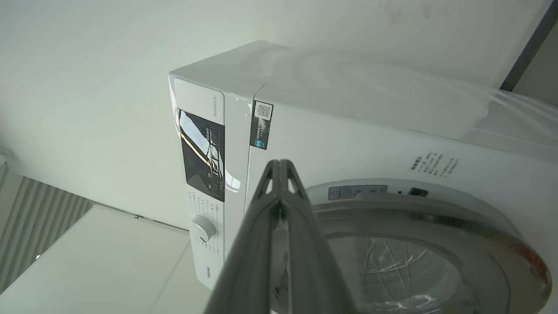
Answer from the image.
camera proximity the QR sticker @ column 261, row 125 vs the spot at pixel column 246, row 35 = QR sticker @ column 261, row 125
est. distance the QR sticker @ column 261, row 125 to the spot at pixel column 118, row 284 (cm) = 189.5
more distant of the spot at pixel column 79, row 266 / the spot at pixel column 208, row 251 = spot at pixel column 79, row 266
